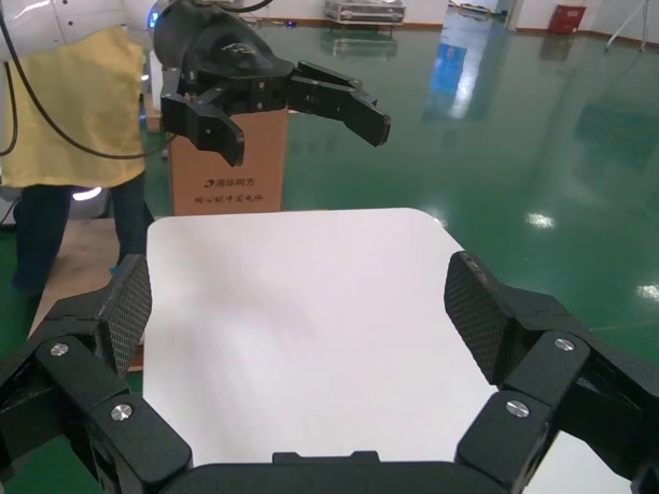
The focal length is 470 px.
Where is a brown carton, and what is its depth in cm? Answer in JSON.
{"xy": [226, 177], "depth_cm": 164.5}
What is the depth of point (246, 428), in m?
0.532
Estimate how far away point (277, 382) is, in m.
0.586
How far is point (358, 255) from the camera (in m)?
0.808
